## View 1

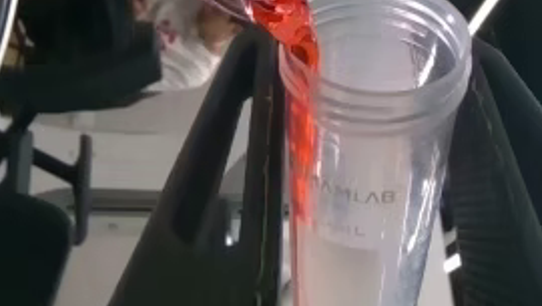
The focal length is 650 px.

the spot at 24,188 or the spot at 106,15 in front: the spot at 24,188
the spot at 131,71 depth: 96 cm
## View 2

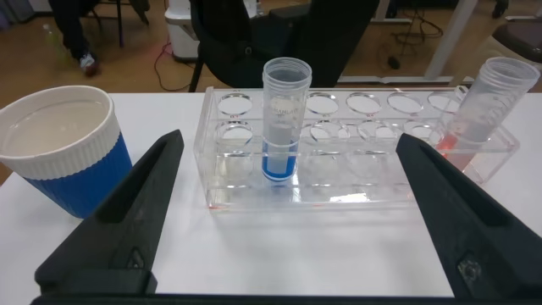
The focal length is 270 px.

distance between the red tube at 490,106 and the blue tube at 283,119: 14 cm
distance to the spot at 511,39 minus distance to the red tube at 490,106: 89 cm
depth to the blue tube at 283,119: 18 cm
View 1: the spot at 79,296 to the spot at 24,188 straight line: 226 cm
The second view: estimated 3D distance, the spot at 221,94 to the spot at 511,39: 137 cm
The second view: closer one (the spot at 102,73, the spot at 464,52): the spot at 102,73
